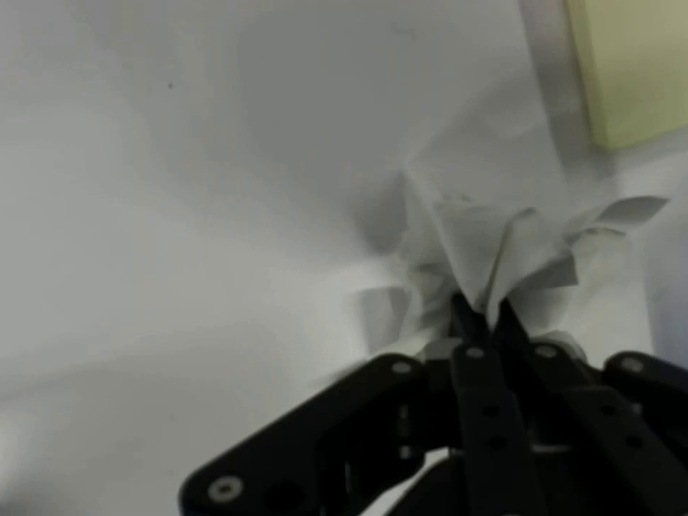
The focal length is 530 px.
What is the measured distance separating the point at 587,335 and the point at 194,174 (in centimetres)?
13.3

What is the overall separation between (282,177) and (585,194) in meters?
0.094

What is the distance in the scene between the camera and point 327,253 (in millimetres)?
168

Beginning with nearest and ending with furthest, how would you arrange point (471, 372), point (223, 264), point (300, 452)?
point (300, 452), point (471, 372), point (223, 264)

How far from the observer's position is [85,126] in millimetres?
154

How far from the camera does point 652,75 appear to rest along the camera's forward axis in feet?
0.466

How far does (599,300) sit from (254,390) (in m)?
0.122

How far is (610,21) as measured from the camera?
0.139 metres

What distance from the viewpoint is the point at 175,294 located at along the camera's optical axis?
175mm

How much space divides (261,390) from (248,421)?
0.015m

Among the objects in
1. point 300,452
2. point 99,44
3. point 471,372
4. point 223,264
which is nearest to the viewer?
point 300,452

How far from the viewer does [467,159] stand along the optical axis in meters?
0.155

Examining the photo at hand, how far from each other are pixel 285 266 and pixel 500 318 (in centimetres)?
6.9

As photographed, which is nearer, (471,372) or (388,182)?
(471,372)

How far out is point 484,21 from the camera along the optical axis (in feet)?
0.463

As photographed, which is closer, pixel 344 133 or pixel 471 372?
pixel 471 372

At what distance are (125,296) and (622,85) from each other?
6.46 inches

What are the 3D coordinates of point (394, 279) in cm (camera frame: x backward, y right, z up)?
(-17.2, 1.7, -0.7)

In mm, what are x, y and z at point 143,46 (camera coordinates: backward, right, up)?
(-146, -53, 56)

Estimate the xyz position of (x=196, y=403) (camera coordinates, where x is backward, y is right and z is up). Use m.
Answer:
(-0.194, -0.053, -0.052)

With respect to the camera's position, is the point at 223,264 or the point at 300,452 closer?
the point at 300,452

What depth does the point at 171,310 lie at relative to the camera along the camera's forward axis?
0.582ft

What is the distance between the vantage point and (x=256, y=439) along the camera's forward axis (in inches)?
3.88
